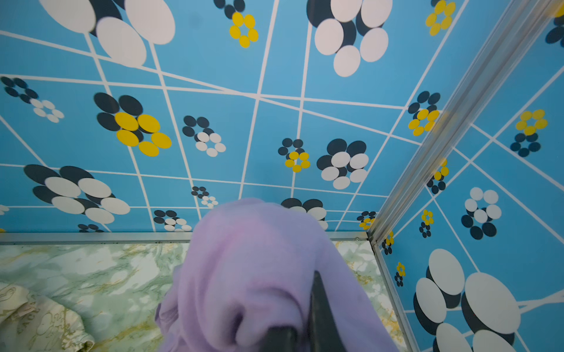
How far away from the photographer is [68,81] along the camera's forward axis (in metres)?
0.286

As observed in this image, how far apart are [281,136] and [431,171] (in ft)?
1.042

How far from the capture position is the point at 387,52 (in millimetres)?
293

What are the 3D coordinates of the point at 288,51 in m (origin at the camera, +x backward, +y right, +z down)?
(-0.283, -0.012, -0.161)

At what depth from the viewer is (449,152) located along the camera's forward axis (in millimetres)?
380

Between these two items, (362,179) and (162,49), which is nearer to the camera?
(162,49)

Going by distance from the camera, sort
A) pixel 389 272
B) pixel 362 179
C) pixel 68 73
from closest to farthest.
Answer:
pixel 68 73 → pixel 362 179 → pixel 389 272

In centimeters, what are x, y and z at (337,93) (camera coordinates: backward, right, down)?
(-33.0, 6.8, -12.1)

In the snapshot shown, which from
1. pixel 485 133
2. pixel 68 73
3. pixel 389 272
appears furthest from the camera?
pixel 389 272

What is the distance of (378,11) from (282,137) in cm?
22.5

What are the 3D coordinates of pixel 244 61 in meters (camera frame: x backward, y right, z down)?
(-0.287, -0.076, -0.150)

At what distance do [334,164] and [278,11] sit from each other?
0.273 meters

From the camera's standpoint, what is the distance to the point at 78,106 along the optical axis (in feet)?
1.014

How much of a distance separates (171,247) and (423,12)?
0.635m

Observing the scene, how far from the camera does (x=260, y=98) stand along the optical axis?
0.324 meters

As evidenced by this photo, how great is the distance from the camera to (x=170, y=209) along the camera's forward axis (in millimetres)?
477

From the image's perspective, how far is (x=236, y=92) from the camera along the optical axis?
0.315 meters

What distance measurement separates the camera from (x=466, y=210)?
35.2cm

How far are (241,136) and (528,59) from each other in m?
0.441

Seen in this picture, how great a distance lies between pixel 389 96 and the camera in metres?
0.339

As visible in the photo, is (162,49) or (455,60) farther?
(455,60)

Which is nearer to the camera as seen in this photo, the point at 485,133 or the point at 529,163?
the point at 529,163

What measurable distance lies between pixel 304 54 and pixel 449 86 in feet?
0.824
